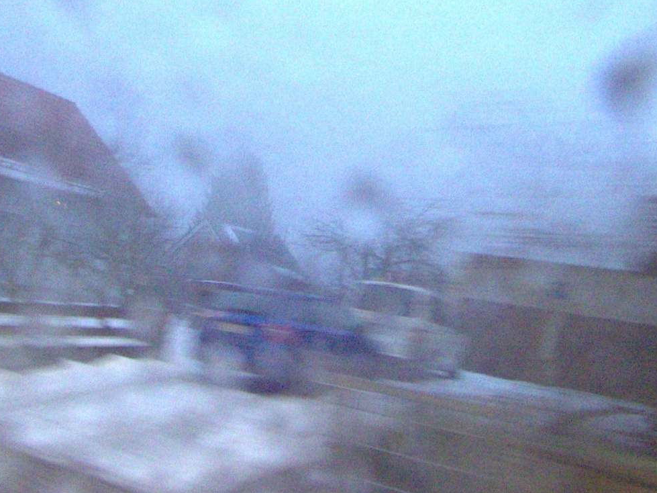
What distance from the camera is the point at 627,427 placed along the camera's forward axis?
11.9ft

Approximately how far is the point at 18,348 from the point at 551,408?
622 cm

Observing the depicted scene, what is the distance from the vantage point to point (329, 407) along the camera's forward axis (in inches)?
156

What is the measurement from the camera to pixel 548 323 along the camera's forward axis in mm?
4014

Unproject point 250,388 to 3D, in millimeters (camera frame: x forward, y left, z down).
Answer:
(9081, 1095, 1920)

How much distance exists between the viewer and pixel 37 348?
8.01m

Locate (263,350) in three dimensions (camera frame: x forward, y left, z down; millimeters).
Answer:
(8676, 866, 1344)

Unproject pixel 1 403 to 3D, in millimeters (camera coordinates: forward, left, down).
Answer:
(6628, 3408, 1566)

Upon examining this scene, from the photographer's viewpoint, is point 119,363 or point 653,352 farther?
point 119,363

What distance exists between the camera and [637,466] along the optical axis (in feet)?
11.1

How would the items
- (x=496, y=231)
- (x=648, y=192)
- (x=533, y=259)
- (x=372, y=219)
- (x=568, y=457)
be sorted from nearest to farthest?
1. (x=568, y=457)
2. (x=648, y=192)
3. (x=533, y=259)
4. (x=496, y=231)
5. (x=372, y=219)

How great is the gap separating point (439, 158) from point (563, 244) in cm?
87

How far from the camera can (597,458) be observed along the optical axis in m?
3.44

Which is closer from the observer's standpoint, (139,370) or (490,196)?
(490,196)

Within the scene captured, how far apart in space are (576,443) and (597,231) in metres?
1.13

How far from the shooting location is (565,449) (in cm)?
351

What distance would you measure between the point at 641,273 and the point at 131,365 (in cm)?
750

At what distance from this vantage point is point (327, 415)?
390cm

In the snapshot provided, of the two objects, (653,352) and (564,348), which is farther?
(564,348)

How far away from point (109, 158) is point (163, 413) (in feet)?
24.0

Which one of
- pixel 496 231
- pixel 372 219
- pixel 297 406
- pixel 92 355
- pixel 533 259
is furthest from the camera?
pixel 372 219

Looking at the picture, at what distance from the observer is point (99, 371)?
345 inches

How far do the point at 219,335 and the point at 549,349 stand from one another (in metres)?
5.77
